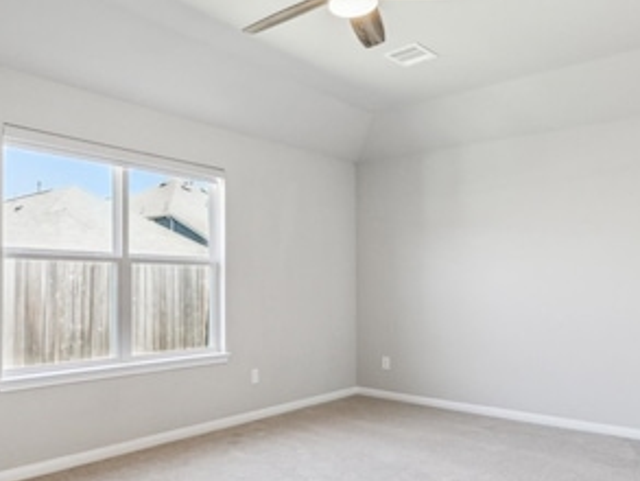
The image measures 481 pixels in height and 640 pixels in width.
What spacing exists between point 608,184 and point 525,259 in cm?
80

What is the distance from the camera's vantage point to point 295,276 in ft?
17.7

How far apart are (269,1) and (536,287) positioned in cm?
323

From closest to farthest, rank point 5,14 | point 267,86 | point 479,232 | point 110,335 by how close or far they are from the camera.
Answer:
point 5,14, point 110,335, point 267,86, point 479,232

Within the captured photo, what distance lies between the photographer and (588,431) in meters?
4.75

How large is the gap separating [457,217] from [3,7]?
4.04 meters

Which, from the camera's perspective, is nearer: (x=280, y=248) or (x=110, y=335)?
(x=110, y=335)

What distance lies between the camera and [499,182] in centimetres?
541

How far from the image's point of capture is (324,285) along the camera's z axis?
5.71 metres

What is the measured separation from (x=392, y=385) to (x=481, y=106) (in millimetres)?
2677

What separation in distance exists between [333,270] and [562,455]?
2.57 metres

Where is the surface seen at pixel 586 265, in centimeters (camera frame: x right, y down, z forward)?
(203, 23, 495)

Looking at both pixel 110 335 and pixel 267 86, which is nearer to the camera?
pixel 110 335

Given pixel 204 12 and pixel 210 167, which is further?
pixel 210 167

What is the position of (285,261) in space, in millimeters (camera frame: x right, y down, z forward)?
(-342, 200, 5276)

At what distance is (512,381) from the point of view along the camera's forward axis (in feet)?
17.0

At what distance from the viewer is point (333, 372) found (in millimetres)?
5768

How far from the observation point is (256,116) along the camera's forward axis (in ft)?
15.7

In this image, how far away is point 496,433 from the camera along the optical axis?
4.59 m

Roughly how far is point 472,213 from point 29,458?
4135mm

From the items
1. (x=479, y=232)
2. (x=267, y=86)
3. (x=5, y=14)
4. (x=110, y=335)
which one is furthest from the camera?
(x=479, y=232)

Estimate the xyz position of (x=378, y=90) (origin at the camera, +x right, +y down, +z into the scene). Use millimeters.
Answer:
(434, -1191, 4995)

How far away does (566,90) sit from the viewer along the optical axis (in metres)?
4.78
